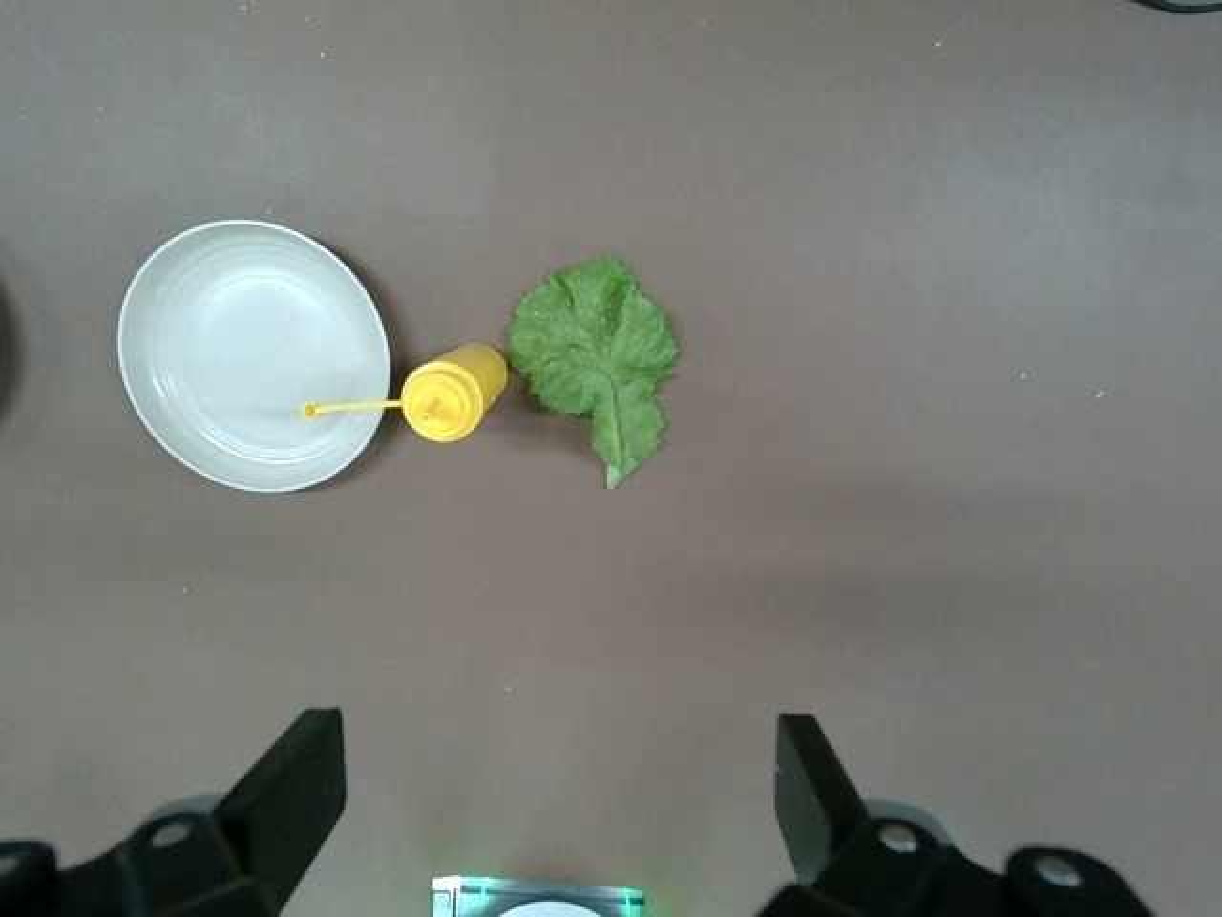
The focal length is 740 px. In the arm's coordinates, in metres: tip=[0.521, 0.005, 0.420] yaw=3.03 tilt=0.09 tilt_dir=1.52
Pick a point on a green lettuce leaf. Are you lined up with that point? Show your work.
Green lettuce leaf: pixel (592, 344)
Where the gripper would land: (593, 430)
Error right in the image ≈ 0.001 m
Error up in the image ≈ 0.064 m
Image right, in the arm's axes = (cos(yaw), sin(yaw)) = (cos(3.03), sin(3.03)) = (-0.994, 0.111)
Image up, in the arm's axes = (-sin(yaw), cos(yaw)) = (-0.111, -0.994)
Move = error right × image right + error up × image up = 0.001 × (-0.994, 0.111) + 0.064 × (-0.111, -0.994) = (-0.008, -0.064) m
New position = tip + move = (0.521, 0.005) + (-0.008, -0.064) = (0.513, -0.059) m
Distance to move = √((-0.008)² + (-0.064)²) = 0.064 m
Lined up (within 0.02 m)? 0.064 ≥ 0.02, so no
